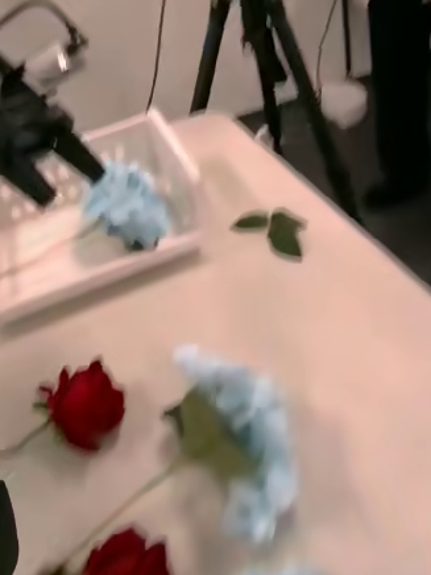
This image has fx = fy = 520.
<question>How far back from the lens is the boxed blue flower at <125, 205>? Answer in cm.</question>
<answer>72.9cm</answer>
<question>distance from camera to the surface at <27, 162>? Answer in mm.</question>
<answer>476mm</answer>
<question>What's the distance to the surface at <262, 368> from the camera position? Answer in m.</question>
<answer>0.583m</answer>
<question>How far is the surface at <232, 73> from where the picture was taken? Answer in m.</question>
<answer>2.382m</answer>
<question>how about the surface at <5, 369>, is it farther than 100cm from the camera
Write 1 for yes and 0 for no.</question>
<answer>0</answer>
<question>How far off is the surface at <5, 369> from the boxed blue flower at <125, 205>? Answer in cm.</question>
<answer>26.5cm</answer>
